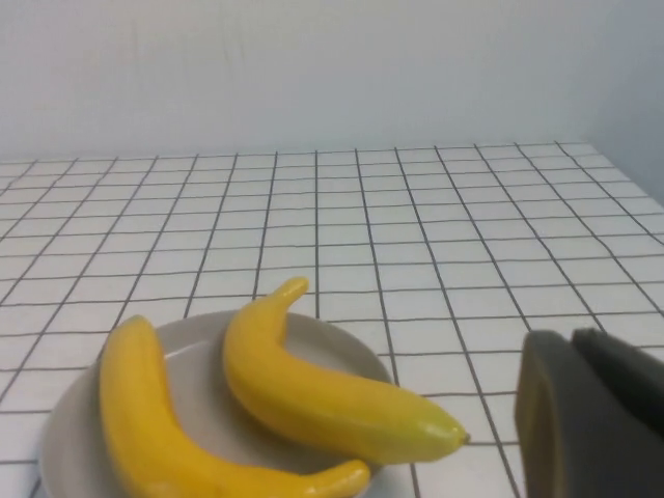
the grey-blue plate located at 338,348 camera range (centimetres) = 41.5
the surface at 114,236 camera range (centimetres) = 59.0
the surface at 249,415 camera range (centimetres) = 37.4
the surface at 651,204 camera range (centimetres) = 61.9
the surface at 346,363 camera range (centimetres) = 40.7
